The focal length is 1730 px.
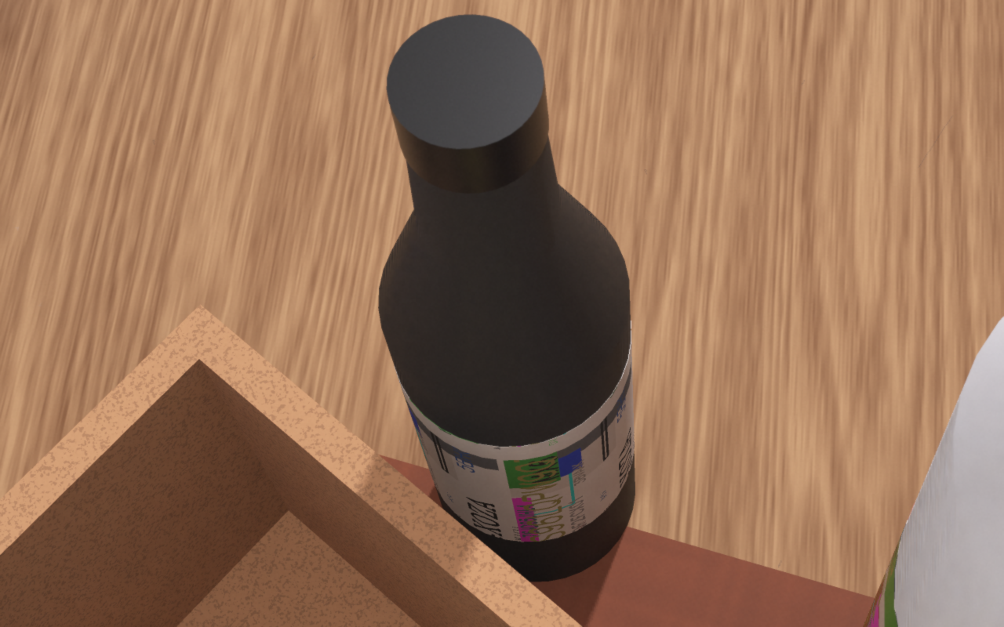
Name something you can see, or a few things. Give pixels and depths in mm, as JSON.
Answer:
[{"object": "bottle", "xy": [507, 307], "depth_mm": 375}]

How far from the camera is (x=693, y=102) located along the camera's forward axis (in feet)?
1.939

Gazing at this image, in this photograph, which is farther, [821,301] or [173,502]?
[821,301]

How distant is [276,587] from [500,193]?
0.225 metres

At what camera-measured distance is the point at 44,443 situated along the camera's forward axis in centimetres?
55.6

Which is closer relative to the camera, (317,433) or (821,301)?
(317,433)

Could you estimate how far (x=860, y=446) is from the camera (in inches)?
21.02

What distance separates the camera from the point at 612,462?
0.463 m

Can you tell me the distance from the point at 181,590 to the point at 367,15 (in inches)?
8.71

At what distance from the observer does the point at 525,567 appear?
0.510 metres

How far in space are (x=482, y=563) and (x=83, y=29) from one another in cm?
31.0

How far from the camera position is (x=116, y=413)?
0.426 metres

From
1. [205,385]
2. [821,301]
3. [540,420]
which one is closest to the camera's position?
[540,420]

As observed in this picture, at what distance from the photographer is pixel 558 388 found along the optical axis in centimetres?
39.7

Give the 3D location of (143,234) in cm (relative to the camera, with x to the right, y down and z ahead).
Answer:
(-12.1, -2.7, 58.6)

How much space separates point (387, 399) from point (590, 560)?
0.086 m

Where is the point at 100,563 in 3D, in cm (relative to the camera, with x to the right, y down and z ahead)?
(-10.6, 6.6, 45.7)

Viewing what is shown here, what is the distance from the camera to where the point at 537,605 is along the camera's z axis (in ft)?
1.303
